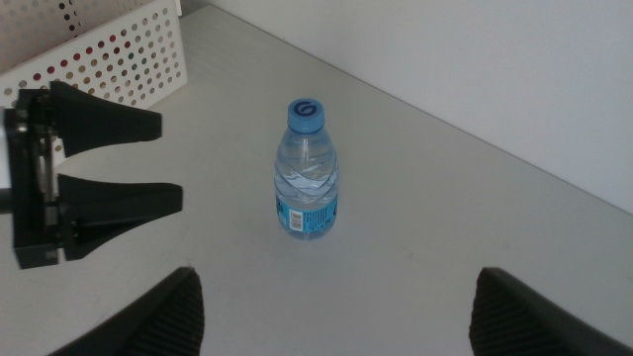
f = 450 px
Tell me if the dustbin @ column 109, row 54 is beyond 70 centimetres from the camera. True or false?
False.
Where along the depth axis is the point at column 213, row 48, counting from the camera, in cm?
That's 72.1 centimetres.
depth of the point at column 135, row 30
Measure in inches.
Around 20.7 inches.
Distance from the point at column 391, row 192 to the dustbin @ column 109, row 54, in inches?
Just about 14.2 inches.
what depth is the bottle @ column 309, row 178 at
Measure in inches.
The depth is 16.0 inches.
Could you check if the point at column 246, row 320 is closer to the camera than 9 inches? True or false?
False.
